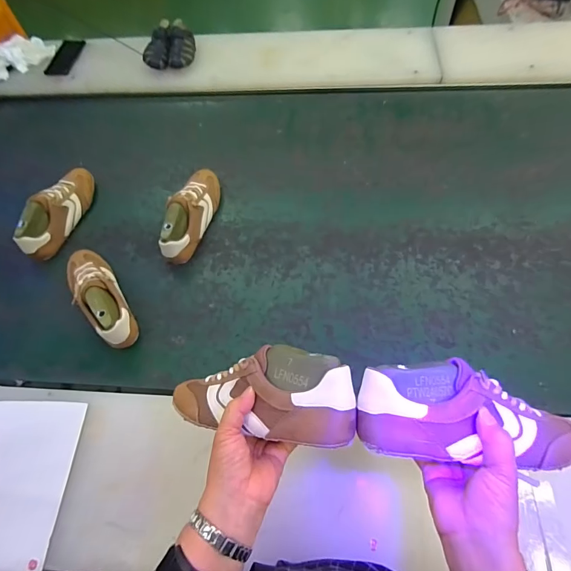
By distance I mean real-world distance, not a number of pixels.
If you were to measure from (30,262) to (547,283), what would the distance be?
109.5 cm

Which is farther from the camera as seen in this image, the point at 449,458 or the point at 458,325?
the point at 458,325

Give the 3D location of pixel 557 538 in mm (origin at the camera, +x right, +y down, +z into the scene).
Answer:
(361, 335, 482)

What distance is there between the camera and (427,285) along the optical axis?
72.8cm

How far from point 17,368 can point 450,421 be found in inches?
30.12

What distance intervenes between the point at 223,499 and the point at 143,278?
1.824ft

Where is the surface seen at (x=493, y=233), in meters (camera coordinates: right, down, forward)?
(0.446, -0.112, 0.777)

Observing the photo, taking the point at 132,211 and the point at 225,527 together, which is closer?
the point at 225,527

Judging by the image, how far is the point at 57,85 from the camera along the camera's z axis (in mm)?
1062

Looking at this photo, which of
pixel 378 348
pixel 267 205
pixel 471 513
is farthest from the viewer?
pixel 267 205

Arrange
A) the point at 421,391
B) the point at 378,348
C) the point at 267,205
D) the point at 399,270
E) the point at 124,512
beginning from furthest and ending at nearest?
1. the point at 267,205
2. the point at 399,270
3. the point at 378,348
4. the point at 124,512
5. the point at 421,391

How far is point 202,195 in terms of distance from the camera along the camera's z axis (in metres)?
0.815

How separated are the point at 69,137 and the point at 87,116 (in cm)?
8.6

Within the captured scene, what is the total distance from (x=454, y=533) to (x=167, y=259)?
682 millimetres

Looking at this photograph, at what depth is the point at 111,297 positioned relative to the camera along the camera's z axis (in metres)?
0.689

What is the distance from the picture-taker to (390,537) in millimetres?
494

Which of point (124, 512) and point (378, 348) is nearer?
point (124, 512)

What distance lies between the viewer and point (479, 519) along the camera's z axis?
0.298m

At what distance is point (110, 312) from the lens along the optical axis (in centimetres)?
66.5

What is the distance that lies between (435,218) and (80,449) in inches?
31.59

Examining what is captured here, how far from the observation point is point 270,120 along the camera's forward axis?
1.014m

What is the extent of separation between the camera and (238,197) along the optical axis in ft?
2.837

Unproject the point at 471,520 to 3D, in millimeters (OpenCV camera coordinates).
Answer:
(154, 194, 301)
